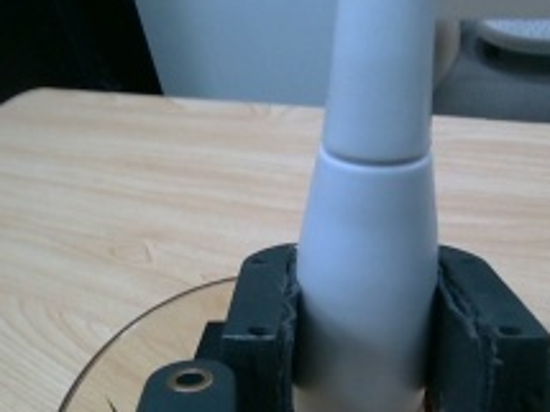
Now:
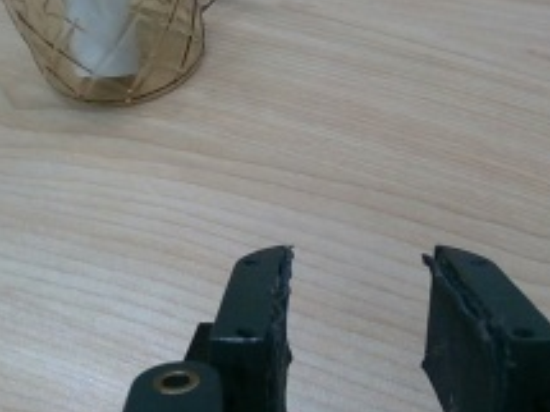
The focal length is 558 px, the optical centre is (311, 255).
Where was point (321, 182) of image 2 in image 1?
out of view
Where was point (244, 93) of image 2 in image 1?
out of view
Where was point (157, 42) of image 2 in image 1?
out of view
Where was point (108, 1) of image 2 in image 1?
out of view
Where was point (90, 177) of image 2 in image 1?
out of view
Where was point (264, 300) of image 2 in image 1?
on the gripper
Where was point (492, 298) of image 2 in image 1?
on the gripper
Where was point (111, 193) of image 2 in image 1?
out of view
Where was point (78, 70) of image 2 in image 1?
out of view
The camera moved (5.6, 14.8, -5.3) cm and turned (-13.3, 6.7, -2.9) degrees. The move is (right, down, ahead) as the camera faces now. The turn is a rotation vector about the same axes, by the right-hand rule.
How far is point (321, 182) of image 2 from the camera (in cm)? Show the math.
In image 1: out of view, so can't triangulate
Estimated depth ≈ 19.6 cm
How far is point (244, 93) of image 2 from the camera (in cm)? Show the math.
In image 1: out of view, so can't triangulate
Estimated depth ≈ 22.7 cm
